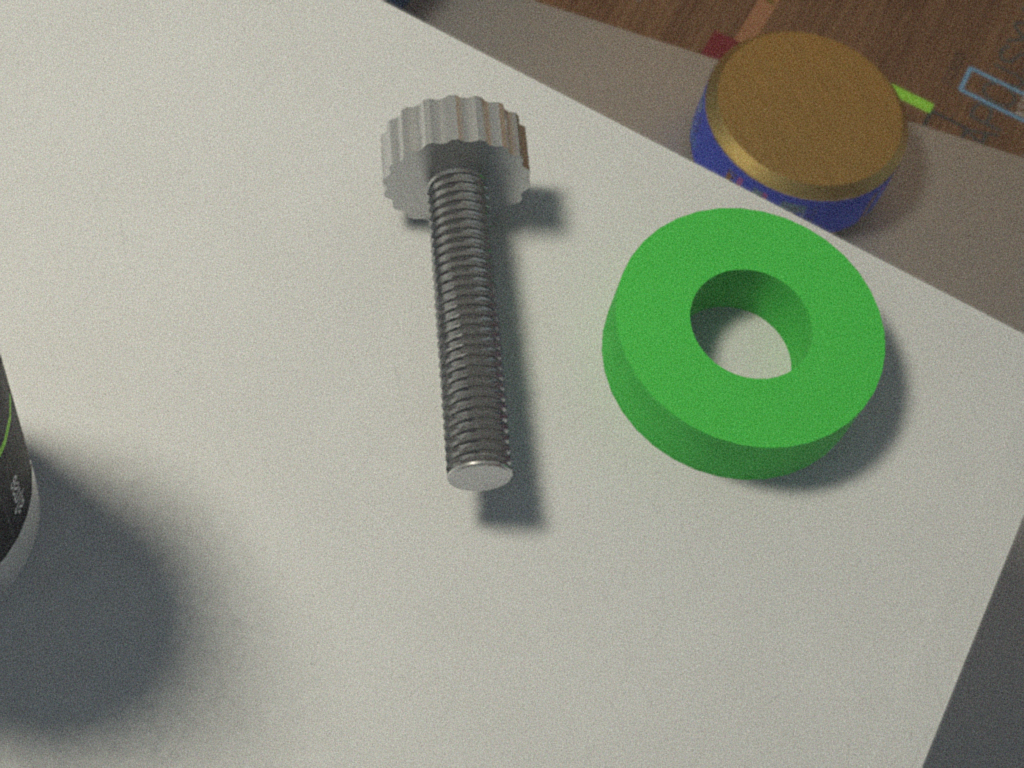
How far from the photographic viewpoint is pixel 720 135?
63.9 centimetres

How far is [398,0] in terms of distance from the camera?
0.68m

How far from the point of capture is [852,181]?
0.63m

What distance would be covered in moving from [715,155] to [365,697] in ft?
1.12

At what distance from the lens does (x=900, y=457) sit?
416 millimetres

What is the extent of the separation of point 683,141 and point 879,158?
3.27 inches

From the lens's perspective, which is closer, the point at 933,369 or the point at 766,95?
the point at 933,369

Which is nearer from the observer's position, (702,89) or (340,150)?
(340,150)

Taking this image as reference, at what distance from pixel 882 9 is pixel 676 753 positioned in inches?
18.06

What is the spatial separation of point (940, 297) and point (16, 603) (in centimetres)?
25.4

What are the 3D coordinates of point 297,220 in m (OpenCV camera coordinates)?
(-0.057, -0.043, 0.424)

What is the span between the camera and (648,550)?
39.4 centimetres

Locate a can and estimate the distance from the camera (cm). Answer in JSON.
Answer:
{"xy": [801, 126], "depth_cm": 64.4}

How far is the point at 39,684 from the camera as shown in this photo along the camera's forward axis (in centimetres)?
35.8

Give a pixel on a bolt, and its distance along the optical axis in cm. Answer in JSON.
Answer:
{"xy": [459, 191], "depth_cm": 40.3}

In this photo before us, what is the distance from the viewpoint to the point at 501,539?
390 mm

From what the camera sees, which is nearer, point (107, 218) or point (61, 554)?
point (61, 554)

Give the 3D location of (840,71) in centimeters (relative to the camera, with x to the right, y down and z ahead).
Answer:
(13.5, -12.9, 66.0)

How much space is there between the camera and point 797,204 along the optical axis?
636 mm
